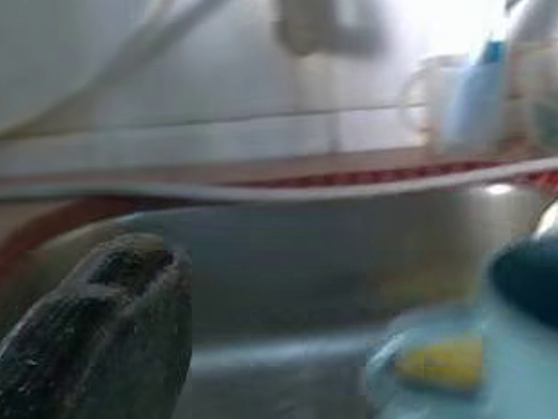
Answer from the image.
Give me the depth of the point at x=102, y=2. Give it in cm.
61.3cm.
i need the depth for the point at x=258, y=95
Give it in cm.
63.7cm.
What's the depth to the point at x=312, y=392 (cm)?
56.5cm.
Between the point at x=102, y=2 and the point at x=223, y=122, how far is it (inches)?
5.3in.
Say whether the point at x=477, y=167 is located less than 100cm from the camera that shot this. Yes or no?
Yes.
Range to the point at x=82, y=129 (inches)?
25.4in.
